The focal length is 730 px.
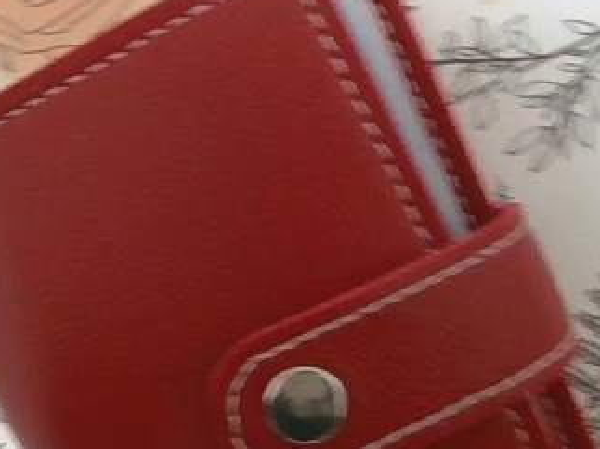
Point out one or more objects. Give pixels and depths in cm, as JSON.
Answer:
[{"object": "card holder", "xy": [242, 359], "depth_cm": 9.0}]

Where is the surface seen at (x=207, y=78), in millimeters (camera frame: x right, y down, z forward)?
(-11, -18, 88)

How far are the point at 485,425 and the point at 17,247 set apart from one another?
64mm

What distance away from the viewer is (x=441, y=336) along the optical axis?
0.09 meters

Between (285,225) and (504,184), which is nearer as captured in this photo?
(285,225)

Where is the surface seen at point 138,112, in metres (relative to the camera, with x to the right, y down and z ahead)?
(-0.020, -0.014, 0.089)

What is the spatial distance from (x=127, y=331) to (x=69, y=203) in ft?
0.06

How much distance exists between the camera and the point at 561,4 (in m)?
0.11

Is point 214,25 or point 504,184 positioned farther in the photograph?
point 504,184

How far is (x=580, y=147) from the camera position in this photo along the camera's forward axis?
10.8 cm

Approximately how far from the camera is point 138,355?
0.305 ft

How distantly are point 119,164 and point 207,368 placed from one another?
2.8 cm

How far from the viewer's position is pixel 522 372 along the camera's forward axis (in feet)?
0.29

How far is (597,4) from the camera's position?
10.5cm

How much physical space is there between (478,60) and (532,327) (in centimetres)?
4.1

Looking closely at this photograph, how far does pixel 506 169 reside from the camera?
0.361 ft

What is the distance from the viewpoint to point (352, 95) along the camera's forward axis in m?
0.09
